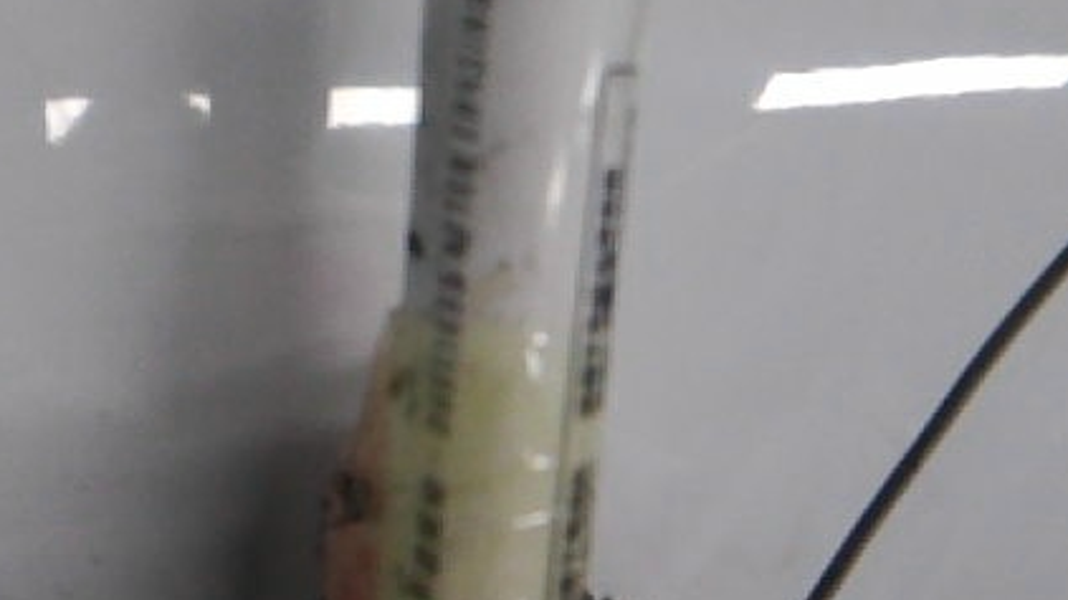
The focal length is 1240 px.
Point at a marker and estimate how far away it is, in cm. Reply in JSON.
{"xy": [509, 348], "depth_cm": 7.8}
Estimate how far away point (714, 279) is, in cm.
13.1
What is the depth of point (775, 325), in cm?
13.5
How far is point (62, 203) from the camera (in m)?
0.105
